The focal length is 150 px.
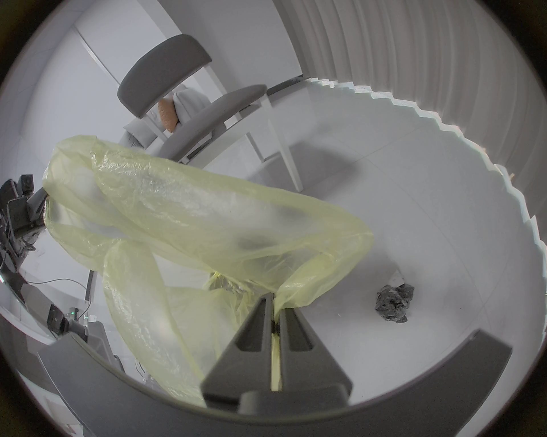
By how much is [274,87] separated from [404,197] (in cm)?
207.5

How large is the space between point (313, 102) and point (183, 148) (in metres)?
1.301

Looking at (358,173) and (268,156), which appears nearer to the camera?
(358,173)

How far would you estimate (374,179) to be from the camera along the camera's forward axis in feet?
1.756

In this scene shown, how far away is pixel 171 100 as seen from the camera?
84.4cm

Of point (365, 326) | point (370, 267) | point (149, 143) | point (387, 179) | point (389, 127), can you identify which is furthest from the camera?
point (149, 143)

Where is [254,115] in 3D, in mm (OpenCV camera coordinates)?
(-51, -286, 358)

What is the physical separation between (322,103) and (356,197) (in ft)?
3.381

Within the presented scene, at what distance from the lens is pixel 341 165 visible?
636 millimetres

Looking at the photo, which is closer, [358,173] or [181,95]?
[358,173]

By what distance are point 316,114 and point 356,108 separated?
11.85 inches

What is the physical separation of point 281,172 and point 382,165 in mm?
494

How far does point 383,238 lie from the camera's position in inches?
16.67

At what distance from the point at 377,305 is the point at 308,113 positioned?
1.276m

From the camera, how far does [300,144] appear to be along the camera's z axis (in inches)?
32.49

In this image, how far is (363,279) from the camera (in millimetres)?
394

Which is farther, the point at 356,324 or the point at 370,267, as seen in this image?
the point at 370,267

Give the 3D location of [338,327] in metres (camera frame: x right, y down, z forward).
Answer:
(0.194, 0.319, 0.356)

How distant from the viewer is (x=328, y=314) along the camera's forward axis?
1.269ft

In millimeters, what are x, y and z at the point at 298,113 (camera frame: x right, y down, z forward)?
(207, -869, 1055)

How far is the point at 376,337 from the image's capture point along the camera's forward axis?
29.6 cm

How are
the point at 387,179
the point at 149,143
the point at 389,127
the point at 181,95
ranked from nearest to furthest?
the point at 387,179
the point at 389,127
the point at 181,95
the point at 149,143

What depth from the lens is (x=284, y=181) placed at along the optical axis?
0.726 m
